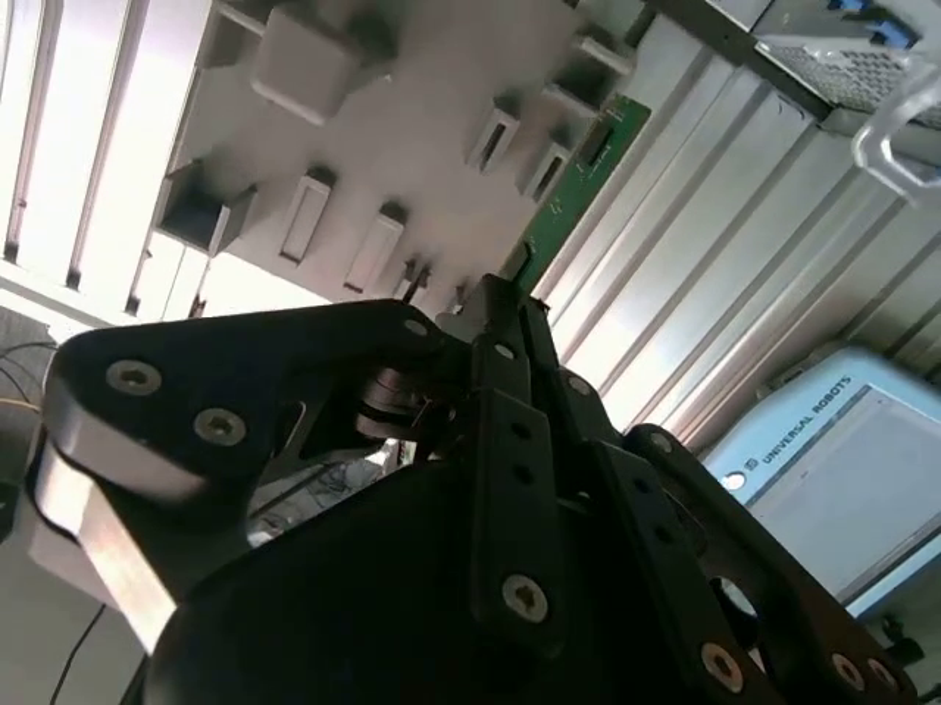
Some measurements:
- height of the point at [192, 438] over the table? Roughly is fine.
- 29 cm
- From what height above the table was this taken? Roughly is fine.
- 35 cm
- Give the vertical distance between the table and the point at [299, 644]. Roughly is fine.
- 31 cm
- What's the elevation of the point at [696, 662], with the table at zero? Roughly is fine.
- 31 cm
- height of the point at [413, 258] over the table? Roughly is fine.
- 0 cm
